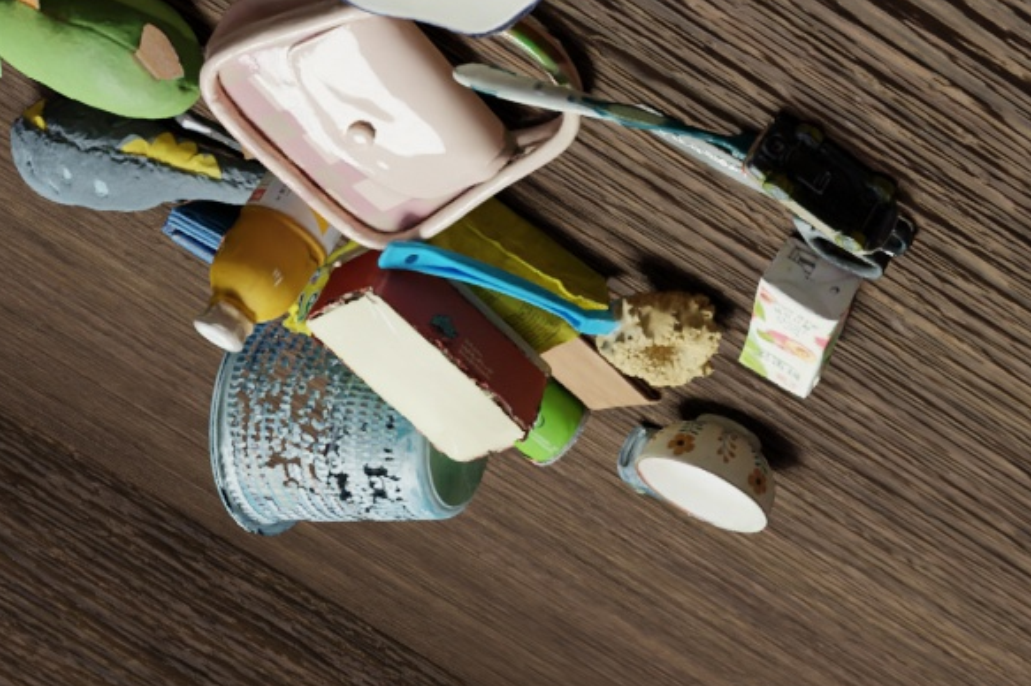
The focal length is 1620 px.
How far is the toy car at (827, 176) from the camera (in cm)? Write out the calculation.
Edges: (758, 136), (908, 243)
Actual span parallel to the image plane ≈ 10.1 cm
Span in the image = √((908 − 758)² + (243 − 136)²) = 184 px
Distance from the camera = focal length × actual span / span in the image = 1620 × 10.1 / 184 = 88.9 cm
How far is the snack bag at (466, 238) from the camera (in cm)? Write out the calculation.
Edges: (334, 250), (607, 312)
Actual span parallel to the image plane ≈ 21.0 cm
Span in the image = √((607 − 334)² + (312 − 250)²) = 280 px
Distance from the camera = focal length × actual span / span in the image = 1620 × 21.0 / 280 = 121.5 cm
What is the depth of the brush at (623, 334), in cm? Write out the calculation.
Edges: (378, 264), (720, 332)
Actual span parallel to the image plane ≈ 23.6 cm
Span in the image = √((720 − 378)² + (332 − 264)²) = 349 px
Distance from the camera = focal length × actual span / span in the image = 1620 × 23.6 / 349 = 109.5 cm
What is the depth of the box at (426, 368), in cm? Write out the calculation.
Edges: (334, 267), (524, 436)
Actual span parallel to the image plane ≈ 17.8 cm
Span in the image = √((524 − 334)² + (436 − 267)²) = 254 px
Distance from the camera = focal length × actual span / span in the image = 1620 × 17.8 / 254 = 113.5 cm
